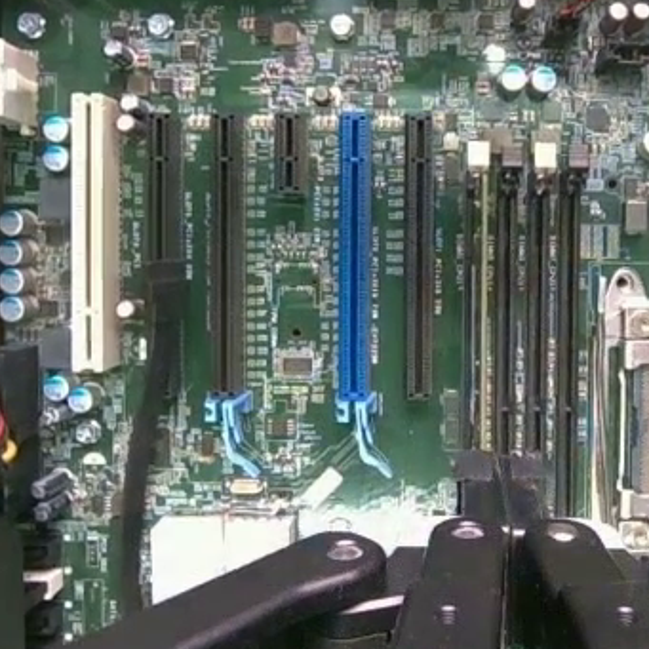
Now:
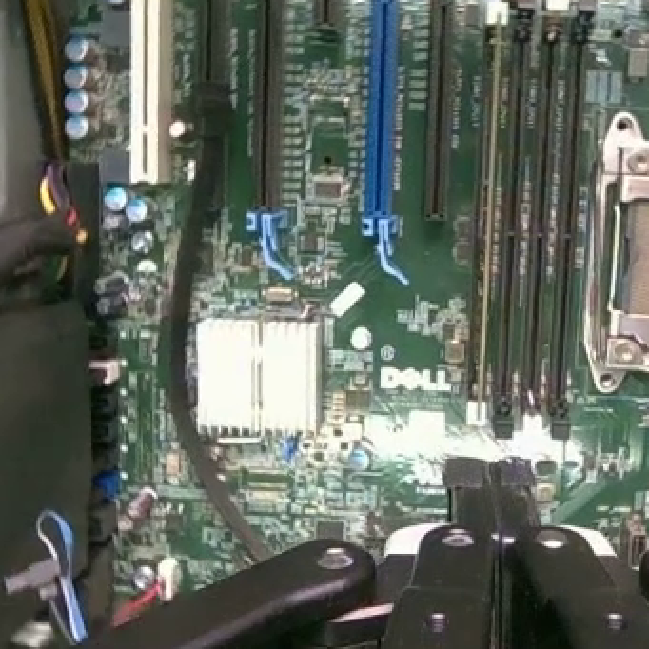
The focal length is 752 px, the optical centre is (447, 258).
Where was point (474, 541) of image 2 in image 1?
on the gripper
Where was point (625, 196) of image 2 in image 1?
[629, 363]
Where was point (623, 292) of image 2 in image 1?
[633, 468]
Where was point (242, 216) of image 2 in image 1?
[201, 401]
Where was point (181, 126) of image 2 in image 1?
[130, 305]
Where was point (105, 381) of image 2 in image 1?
[45, 596]
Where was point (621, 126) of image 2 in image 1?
[621, 283]
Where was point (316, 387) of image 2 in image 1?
hidden
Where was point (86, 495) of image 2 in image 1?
out of view
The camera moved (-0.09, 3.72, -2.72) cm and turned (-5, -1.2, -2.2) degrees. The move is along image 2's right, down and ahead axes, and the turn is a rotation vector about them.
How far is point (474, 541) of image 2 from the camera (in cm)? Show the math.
Match in image 1: it moves with the camera, so can't triangulate
Depth ≈ 11.0 cm
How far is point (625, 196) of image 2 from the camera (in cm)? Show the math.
Match in image 1: (629, 363)
Lens distortion: small
Corrected for the turn = (629, 363) rotated by (5, 1.2, 2.2) degrees = (641, 304)
Shift in y = 304 - 196 = 108 px
Pixels from centre = 304 - 258 = 46 px
Depth = (focal length × move down - pixels from centre × move ahead) / shift = (752 × 3.72 - 46 × (-2.72)) / 108 = (2797.44 - (-125.12)) / 108 = 2922.56 / 108 = 27.1 cm
